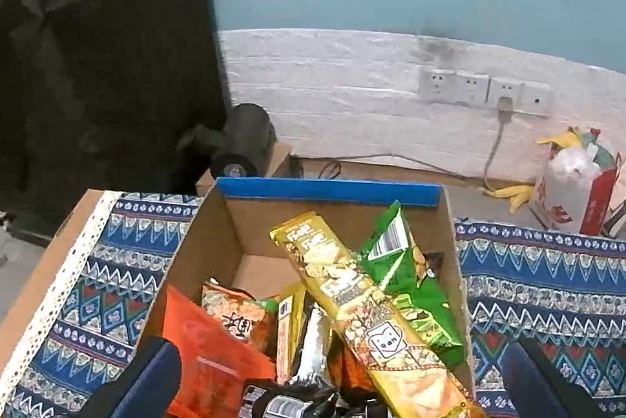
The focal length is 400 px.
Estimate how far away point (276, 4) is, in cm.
80.8
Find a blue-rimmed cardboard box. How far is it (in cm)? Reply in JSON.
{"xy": [329, 191], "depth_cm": 37.0}
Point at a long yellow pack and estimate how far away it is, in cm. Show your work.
Location: (375, 333)
Endpoints: (354, 356), (406, 320)
Apparent span = √((406 - 354)² + (356 - 320)²) = 63 px
True span ≈ 3.9 cm
Depth = focal length · true span / apparent span = 400 · 3.9 / 63 = 24.8 cm
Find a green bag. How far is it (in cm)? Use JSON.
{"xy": [407, 281], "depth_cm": 28.5}
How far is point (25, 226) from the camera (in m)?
0.934
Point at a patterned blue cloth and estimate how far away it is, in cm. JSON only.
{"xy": [601, 307], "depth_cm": 37.7}
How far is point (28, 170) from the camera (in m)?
0.585
